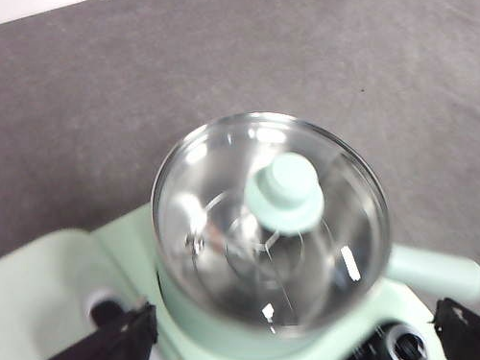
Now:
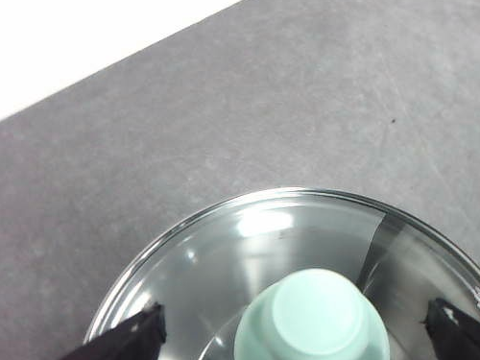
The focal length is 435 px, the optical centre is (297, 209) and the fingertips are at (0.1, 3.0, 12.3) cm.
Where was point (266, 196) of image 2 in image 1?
[271, 117]
